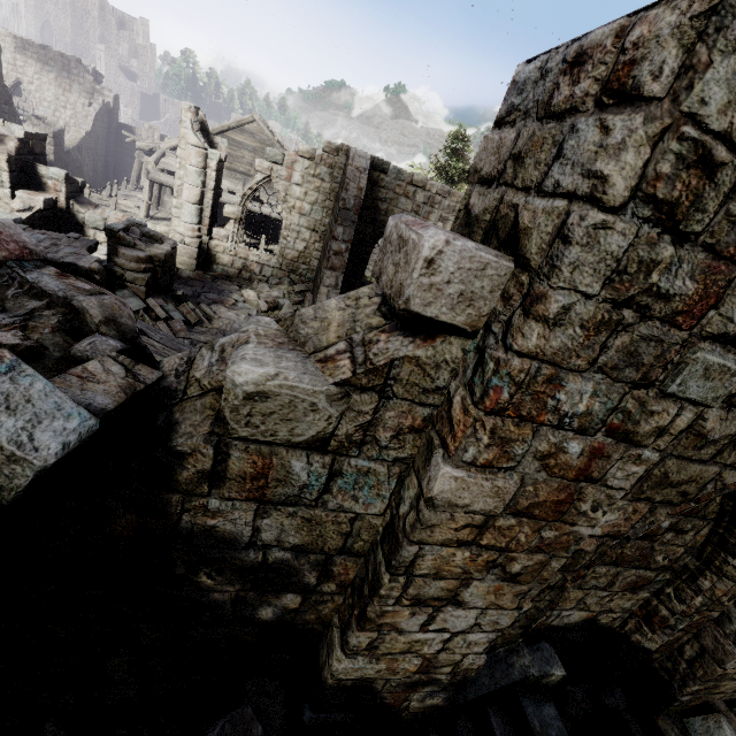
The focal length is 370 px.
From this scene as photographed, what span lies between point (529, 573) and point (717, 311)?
2006 mm

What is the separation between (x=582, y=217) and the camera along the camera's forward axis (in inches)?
56.5

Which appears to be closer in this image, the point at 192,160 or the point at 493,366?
the point at 493,366

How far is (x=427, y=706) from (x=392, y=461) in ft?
9.28

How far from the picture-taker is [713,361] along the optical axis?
72.5 inches

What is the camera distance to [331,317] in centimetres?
239

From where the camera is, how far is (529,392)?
5.87 feet

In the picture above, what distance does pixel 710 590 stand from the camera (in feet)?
13.3

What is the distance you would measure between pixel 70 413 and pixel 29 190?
1613cm

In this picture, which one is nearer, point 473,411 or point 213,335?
point 473,411

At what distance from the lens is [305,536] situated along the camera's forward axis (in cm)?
258

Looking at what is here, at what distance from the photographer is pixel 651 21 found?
4.32 ft

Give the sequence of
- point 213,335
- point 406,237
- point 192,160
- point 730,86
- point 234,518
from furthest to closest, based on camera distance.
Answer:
point 192,160 → point 213,335 → point 234,518 → point 406,237 → point 730,86

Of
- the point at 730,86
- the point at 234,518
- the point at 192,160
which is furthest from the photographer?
the point at 192,160

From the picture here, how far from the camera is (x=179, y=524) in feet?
7.64

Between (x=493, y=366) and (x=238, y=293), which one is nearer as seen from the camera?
(x=493, y=366)

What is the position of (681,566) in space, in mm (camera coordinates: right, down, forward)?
(3579, 2266, 4203)

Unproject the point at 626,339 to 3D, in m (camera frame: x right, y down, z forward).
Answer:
(1.21, -0.13, 1.72)

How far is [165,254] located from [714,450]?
1132 centimetres

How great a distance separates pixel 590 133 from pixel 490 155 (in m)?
0.84

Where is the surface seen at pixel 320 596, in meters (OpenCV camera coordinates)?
(-0.38, 1.84, 2.97)

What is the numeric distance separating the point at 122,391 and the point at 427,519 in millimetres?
1804

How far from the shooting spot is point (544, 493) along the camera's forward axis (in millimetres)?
2199
